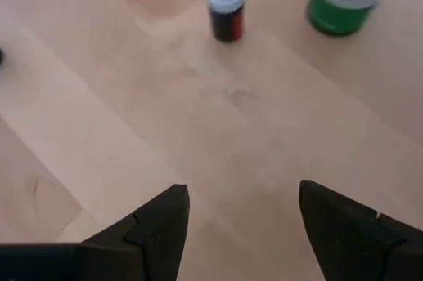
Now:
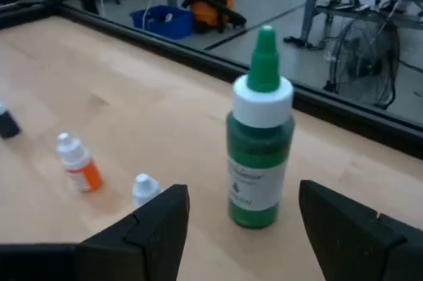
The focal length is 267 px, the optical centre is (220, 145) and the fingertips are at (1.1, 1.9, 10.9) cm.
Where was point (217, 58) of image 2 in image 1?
out of view
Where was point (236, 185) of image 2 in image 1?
out of view
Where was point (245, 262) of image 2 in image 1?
[326, 70]
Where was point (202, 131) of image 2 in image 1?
out of view
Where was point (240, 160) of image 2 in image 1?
out of view
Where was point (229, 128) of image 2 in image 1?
out of view
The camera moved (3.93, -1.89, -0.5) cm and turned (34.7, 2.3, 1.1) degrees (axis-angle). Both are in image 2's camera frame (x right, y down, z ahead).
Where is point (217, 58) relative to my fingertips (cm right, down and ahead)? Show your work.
Same point in image 1: out of view, so can't triangulate
Estimated depth ≈ 32.3 cm
Right of the camera = (x - centre x) × depth / focal length = (217 - 220) × 32.3 / 267 = -0.4 cm
Down from the camera = (y - centre y) × depth / focal length = (58 - 145) × 32.3 / 267 = -10.5 cm
Offset = (right, down, depth) - fingertips = (-0.4, -10.5, 32.3) - (1.1, 1.9, 10.9) = (-1.5, -12.4, 21.4) cm
Would closing now pinch that exact spot? no
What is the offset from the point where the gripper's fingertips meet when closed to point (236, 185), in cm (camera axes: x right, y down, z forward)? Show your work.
Same point in image 1: out of view, so can't triangulate
Estimated depth ≈ 15.6 cm
Right of the camera = (x - centre x) × depth / focal length = (236 - 220) × 15.6 / 267 = 0.9 cm
Down from the camera = (y - centre y) × depth / focal length = (185 - 145) × 15.6 / 267 = 2.3 cm
Offset = (right, down, depth) - fingertips = (0.9, 2.3, 15.6) - (1.1, 1.9, 10.9) = (-0.2, 0.4, 4.7) cm
Would closing now pinch that exact spot? no
